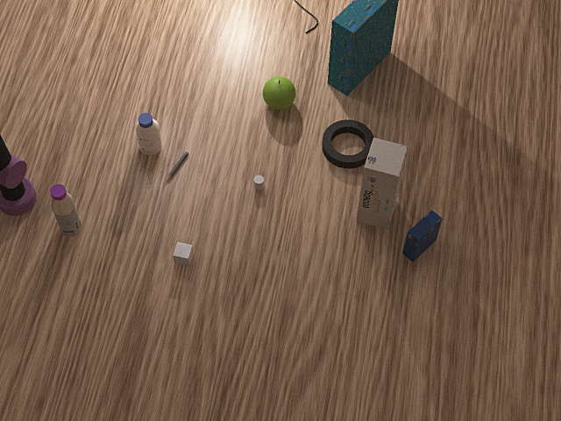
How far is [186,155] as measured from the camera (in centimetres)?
207.1

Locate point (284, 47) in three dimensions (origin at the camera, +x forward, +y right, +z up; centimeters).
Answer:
(223.7, 0.9, 37.9)

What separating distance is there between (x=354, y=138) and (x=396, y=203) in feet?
0.616

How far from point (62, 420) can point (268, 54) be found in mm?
953

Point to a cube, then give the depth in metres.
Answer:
[183, 253], 1.919 metres

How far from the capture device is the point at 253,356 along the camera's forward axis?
1841mm

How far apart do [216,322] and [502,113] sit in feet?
2.640

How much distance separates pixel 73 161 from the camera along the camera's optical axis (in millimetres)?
2070

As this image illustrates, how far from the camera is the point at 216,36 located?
2254 millimetres

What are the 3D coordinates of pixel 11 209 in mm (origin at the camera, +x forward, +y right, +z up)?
(1972, -553, 3)

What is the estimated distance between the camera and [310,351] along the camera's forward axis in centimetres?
184.7

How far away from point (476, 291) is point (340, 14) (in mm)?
639

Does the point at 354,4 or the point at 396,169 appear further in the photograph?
the point at 354,4

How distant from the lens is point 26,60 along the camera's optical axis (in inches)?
87.13

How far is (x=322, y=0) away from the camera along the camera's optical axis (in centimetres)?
231.4

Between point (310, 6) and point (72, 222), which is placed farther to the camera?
point (310, 6)

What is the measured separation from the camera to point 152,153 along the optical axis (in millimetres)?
2073

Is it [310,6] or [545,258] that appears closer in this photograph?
[545,258]
